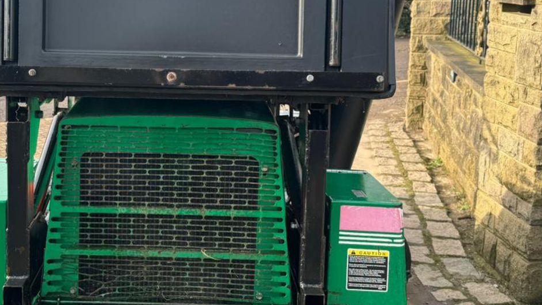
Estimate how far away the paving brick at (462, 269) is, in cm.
556.2
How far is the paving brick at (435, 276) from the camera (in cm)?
543.2
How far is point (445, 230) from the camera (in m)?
6.332
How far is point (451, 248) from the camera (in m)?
5.973
